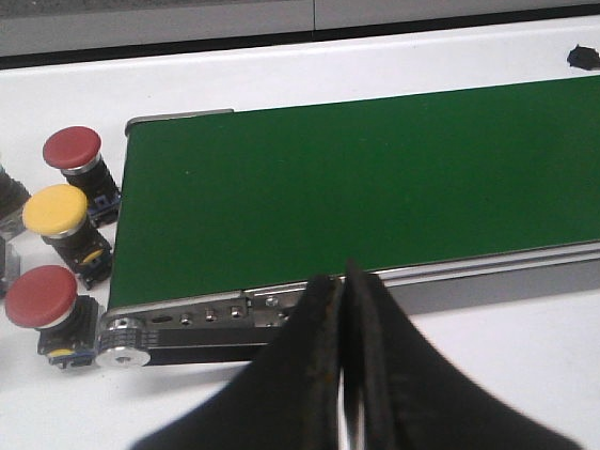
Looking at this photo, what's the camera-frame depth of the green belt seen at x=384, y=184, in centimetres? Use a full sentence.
The range from the camera to the green belt seen at x=384, y=184 is 35.8 centimetres.

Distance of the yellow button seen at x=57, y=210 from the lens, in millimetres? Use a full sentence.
Along the camera's viewing axis, the yellow button seen at x=57, y=210 is 333 millimetres out.

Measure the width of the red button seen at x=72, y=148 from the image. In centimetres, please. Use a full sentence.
The physical width of the red button seen at x=72, y=148 comes out to 3.8 centimetres.

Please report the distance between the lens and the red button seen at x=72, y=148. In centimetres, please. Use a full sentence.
From the viewpoint of this photo, the red button seen at x=72, y=148 is 36.6 centimetres away.

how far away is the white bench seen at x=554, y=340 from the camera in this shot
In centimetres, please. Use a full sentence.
In camera coordinates, the white bench seen at x=554, y=340 has a depth of 36.3 centimetres.

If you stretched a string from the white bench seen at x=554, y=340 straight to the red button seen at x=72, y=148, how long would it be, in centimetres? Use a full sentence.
A straight line from the white bench seen at x=554, y=340 to the red button seen at x=72, y=148 would be 35.9 centimetres long.

